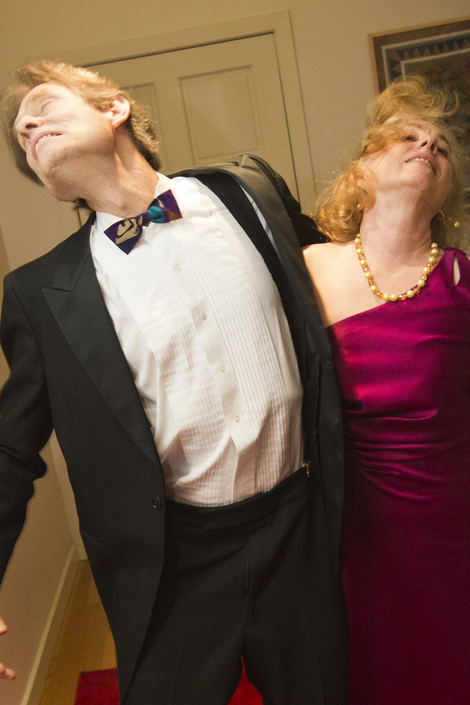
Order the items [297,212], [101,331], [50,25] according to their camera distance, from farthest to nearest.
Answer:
1. [50,25]
2. [297,212]
3. [101,331]

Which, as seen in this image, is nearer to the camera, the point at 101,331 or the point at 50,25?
the point at 101,331

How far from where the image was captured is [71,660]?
3.05 meters

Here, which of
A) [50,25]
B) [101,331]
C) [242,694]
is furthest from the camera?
[50,25]

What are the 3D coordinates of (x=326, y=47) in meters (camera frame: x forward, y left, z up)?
(3.54, -0.39, 1.28)

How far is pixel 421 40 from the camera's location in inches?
139

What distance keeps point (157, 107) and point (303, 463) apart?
8.08 ft

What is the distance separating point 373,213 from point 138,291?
0.46 m

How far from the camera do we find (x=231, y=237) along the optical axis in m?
1.46

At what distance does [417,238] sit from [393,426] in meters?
0.34

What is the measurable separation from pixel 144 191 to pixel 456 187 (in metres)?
0.59

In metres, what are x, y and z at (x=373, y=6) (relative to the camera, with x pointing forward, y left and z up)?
(3.51, -0.58, 1.44)

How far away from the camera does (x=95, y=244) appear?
1450 mm

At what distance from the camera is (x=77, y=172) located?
141 centimetres

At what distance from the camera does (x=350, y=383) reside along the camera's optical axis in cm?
148

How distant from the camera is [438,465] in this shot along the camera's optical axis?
146 centimetres

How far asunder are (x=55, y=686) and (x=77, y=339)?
6.51ft

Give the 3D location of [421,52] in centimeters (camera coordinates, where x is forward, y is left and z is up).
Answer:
(353, -79, 126)

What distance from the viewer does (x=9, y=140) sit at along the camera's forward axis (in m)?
1.54

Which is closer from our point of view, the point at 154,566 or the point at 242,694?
the point at 154,566

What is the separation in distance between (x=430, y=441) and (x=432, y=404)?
0.07 meters

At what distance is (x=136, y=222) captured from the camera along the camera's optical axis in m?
1.41

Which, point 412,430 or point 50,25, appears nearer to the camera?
point 412,430
